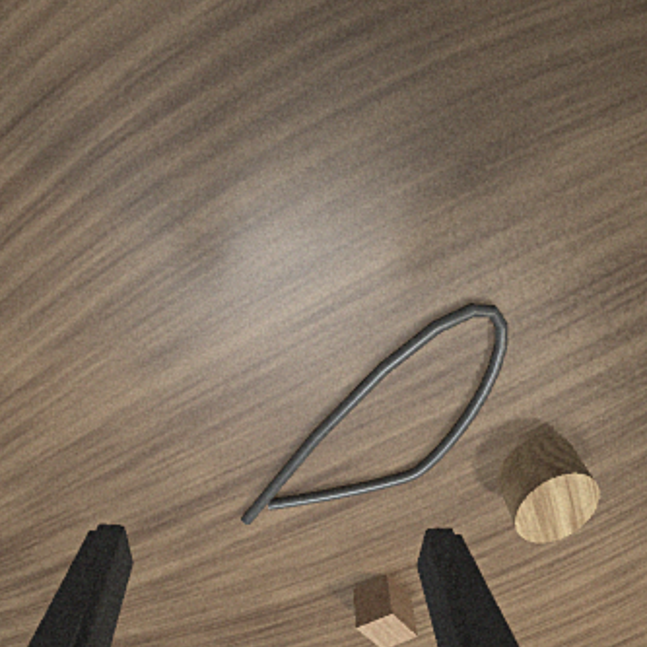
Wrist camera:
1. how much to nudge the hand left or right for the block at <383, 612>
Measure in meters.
Right: 0.055 meters.
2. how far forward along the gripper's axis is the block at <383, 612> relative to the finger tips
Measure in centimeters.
8.5 centimeters.
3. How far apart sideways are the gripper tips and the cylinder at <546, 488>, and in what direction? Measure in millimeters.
Right: 117 millimeters.
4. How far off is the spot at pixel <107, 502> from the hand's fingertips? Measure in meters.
0.170 meters.
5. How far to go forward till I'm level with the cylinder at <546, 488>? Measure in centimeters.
7.5 centimeters.
